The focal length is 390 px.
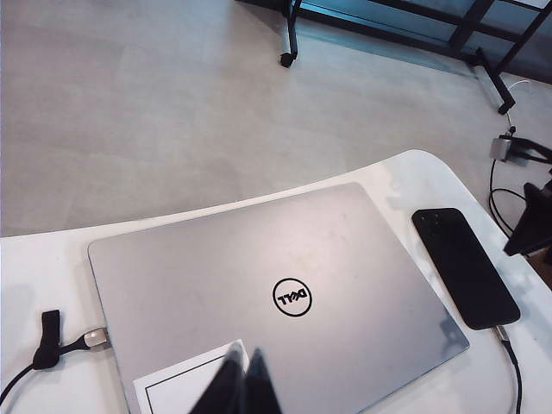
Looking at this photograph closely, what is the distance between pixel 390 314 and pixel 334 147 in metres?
1.27

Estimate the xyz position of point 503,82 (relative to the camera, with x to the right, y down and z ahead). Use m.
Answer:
(1.351, -0.773, 2.419)

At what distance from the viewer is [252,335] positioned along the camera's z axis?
35.0cm

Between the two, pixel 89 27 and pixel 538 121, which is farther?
pixel 538 121

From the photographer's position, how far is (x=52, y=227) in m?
1.08

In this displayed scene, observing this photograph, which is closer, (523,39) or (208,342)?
(208,342)

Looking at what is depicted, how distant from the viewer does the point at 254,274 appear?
385 mm

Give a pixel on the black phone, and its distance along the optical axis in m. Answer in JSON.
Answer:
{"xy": [465, 267], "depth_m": 0.484}

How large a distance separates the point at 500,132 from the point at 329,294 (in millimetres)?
2061

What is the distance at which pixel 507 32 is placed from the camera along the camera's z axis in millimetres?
2100

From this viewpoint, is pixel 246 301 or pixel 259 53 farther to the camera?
pixel 259 53

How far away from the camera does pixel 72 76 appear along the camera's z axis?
144.0 centimetres

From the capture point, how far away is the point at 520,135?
6.913 ft

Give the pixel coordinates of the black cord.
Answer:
(518,384)

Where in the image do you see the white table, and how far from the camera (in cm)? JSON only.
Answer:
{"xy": [52, 259], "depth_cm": 35.9}

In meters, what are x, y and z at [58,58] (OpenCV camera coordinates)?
(-0.845, -0.563, 1.475)

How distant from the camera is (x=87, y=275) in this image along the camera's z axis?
0.36 metres

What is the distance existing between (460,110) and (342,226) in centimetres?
191.7

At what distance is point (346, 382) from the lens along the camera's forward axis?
349 mm

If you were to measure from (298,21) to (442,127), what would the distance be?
0.97 m
